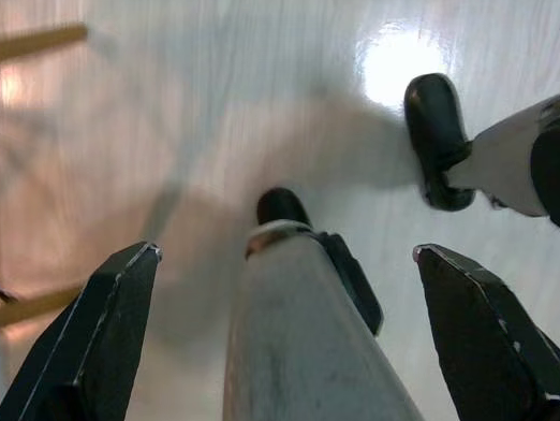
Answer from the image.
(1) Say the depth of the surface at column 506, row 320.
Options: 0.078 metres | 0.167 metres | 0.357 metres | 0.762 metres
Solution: 0.078 metres
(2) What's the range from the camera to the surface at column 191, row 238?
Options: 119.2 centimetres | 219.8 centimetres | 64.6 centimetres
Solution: 64.6 centimetres
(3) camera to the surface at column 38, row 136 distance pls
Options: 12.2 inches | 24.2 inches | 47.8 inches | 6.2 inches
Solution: 24.2 inches
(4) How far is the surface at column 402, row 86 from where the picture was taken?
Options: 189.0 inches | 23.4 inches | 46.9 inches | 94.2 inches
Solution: 23.4 inches
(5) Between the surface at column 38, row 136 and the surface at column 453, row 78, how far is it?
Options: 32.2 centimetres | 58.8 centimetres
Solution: 58.8 centimetres
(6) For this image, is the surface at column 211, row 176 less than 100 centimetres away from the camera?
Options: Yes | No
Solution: Yes
